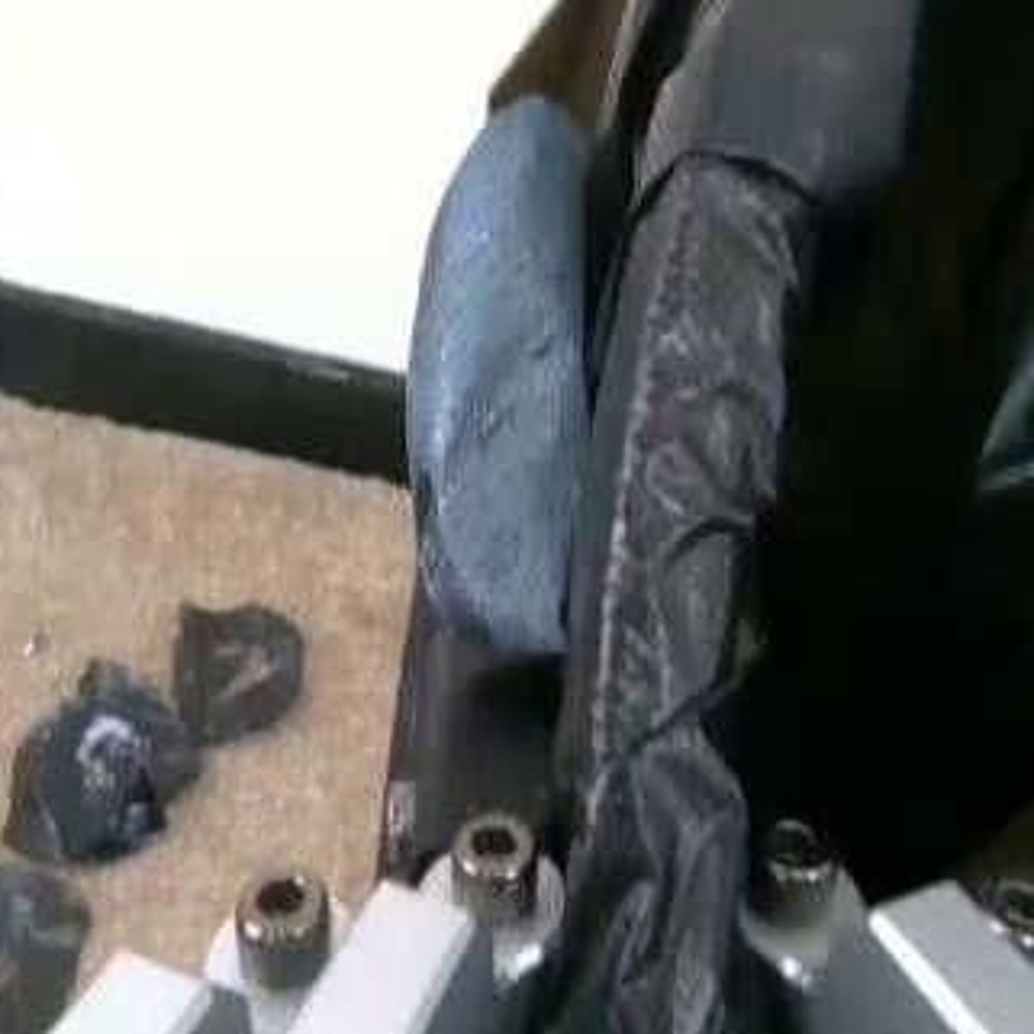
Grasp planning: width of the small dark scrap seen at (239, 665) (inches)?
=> 2.3 inches
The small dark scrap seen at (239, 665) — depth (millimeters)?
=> 490 millimeters
